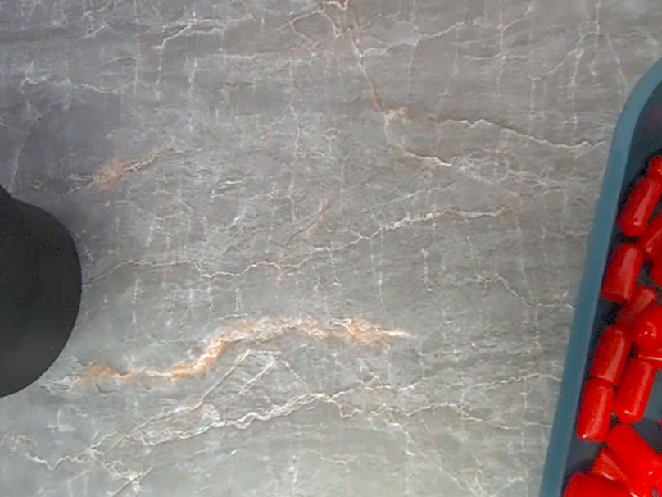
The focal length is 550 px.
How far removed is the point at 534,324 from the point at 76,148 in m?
0.26

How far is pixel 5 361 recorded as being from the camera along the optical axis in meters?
0.28

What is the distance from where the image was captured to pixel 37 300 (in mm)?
284

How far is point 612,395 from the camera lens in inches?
8.10

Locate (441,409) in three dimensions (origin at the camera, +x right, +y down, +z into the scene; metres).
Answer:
(0.050, 0.067, 0.237)

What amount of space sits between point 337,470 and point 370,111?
161 millimetres

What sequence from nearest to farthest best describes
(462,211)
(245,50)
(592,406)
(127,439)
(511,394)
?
(592,406)
(511,394)
(462,211)
(127,439)
(245,50)

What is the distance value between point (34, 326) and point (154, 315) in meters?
0.05

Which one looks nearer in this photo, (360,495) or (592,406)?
(592,406)

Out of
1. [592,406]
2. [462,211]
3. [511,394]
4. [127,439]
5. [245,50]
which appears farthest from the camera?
[245,50]

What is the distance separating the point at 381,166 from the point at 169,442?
161mm

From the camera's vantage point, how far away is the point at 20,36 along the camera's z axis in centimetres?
36.6

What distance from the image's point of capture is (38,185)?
1.101 ft

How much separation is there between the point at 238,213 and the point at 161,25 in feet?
0.39

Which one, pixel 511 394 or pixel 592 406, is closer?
pixel 592 406

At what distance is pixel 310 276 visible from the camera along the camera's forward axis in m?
0.27

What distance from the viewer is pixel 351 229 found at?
270 mm

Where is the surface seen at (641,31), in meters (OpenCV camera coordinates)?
(0.146, -0.095, 0.246)

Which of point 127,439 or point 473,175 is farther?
point 127,439

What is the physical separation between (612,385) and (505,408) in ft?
0.15

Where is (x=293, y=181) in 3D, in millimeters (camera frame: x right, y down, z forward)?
(-16, -31, 286)

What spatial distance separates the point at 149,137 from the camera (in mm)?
320

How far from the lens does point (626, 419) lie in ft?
0.66
